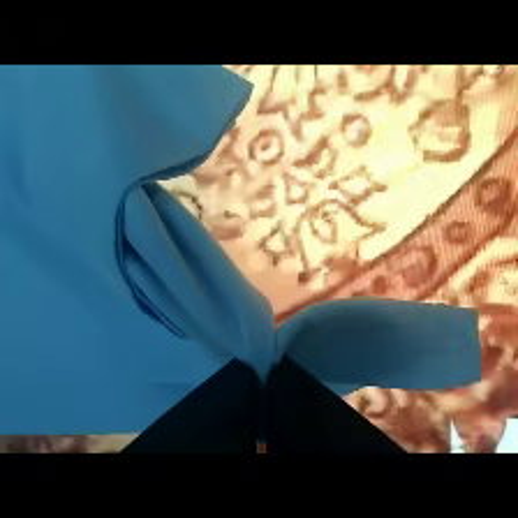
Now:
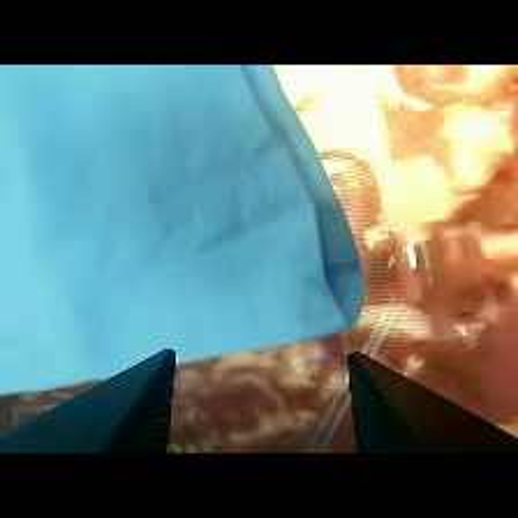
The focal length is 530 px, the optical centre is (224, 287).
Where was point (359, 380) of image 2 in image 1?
on the gripper
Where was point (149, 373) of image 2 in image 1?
on the gripper
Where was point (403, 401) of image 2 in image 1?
on the gripper
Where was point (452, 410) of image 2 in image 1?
on the gripper
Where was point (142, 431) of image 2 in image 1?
on the gripper
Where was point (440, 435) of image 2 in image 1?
on the gripper
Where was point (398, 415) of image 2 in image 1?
on the gripper
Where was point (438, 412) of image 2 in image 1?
on the gripper
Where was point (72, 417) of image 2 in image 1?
on the gripper
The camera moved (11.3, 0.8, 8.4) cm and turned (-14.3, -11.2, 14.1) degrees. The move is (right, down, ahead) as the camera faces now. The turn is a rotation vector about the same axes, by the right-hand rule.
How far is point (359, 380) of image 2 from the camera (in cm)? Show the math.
In image 1: it moves with the camera, so can't triangulate
Depth ≈ 15.9 cm
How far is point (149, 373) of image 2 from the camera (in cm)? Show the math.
In image 1: it moves with the camera, so can't triangulate
Depth ≈ 14.5 cm
